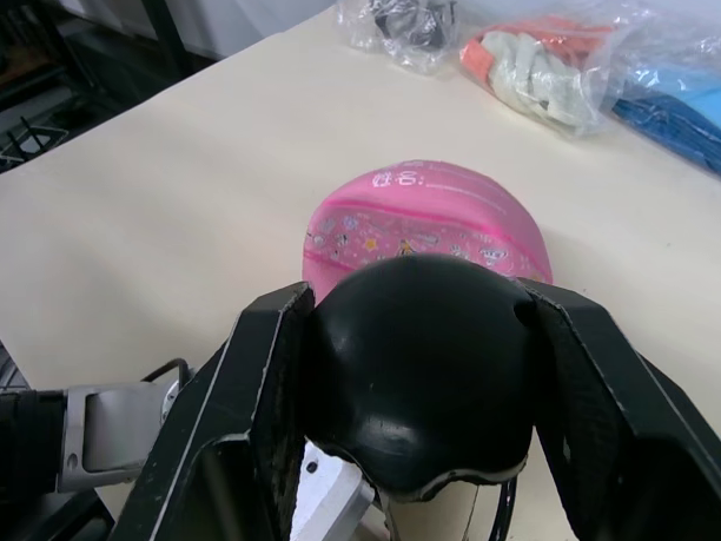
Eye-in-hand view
What is the depth value of pixel <395, 7>?
=> 0.678 meters, roughly.
Does the camera see pixel <104, 391> from a shorter distance than pixel <538, 332>?
=> No
Estimate, in the real 3D scene, the distance from pixel <104, 391> to pixel <395, 7>.
=> Straight line: 0.646 meters.
Compare the depth of pixel <616, 414> and pixel <350, 193>; which is closer to the camera?
=> Should be pixel <616, 414>.
camera to pixel <473, 226> distance pls
=> About 0.273 meters from the camera.
How far is pixel <345, 193> from where the picture was taken?
=> 0.315 meters.
